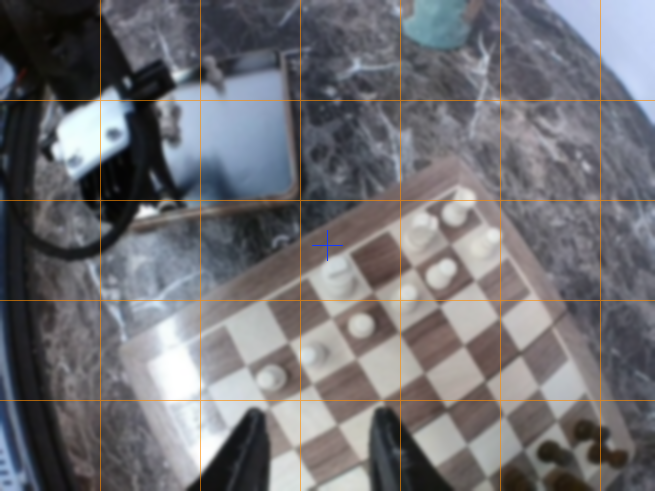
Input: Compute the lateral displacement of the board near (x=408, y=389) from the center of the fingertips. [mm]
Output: Roughly 54 millimeters to the right.
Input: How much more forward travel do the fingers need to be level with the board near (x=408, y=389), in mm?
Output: About 78 millimeters.
